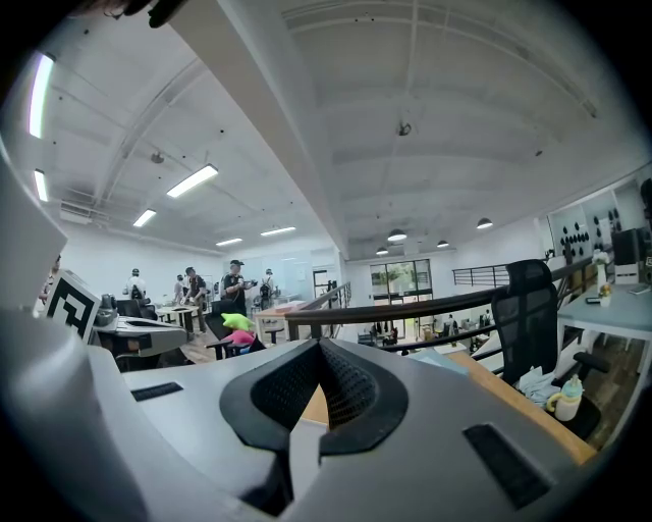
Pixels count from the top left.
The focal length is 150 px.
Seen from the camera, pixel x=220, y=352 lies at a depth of 3.3 ft.
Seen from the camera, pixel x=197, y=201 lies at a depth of 11.2 ft.
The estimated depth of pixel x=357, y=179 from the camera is 11.5 ft.
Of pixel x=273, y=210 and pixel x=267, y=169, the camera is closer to pixel x=267, y=169.
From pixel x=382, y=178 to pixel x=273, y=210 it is 11.1 ft.
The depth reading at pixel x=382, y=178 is 11.3 ft.
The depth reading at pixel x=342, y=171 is 10.4 ft.
